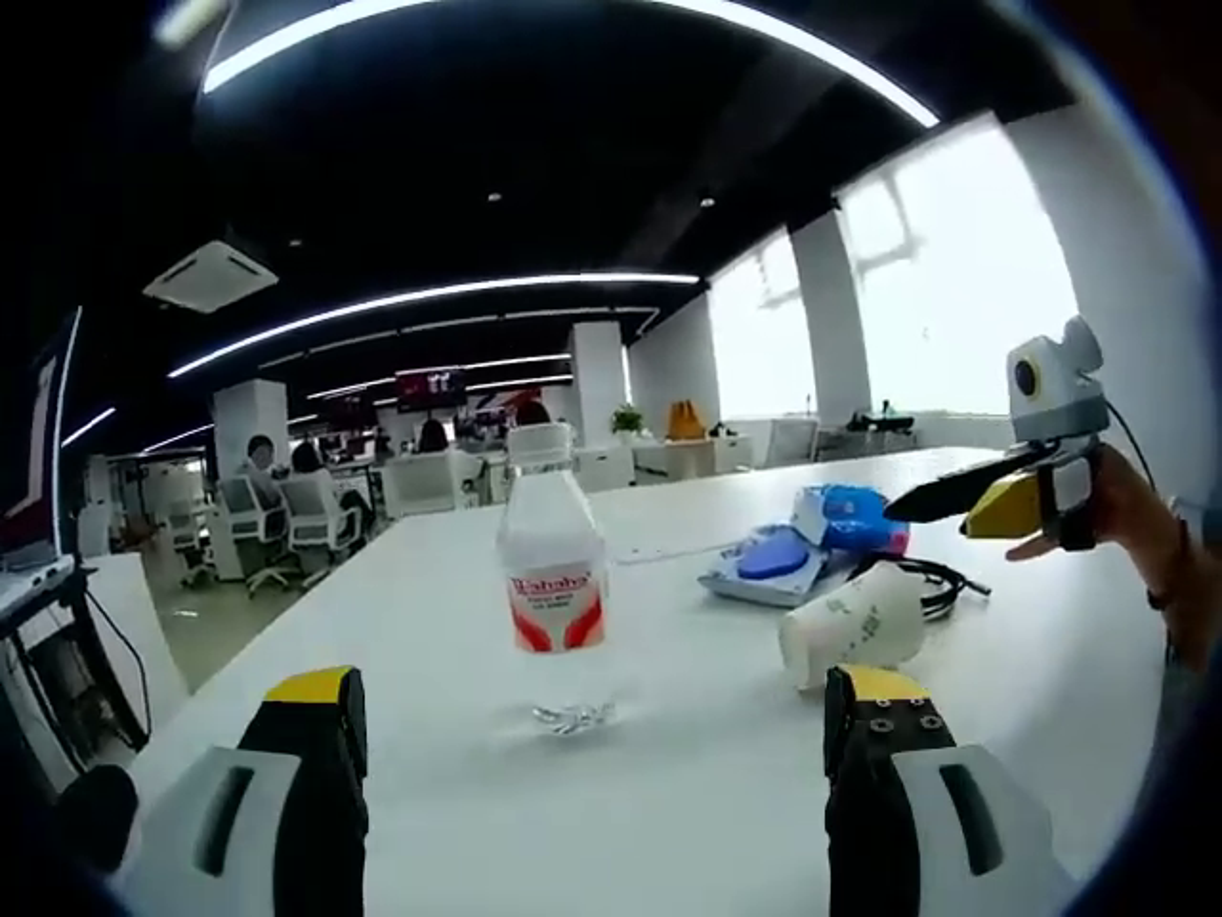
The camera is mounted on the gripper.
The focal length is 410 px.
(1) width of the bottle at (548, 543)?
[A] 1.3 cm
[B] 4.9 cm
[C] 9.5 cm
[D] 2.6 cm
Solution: B
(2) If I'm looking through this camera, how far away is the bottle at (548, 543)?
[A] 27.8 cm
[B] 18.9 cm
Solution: B
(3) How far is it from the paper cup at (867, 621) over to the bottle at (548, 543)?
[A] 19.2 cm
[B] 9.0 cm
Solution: A
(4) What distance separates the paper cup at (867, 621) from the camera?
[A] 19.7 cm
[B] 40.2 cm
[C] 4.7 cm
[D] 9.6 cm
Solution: A
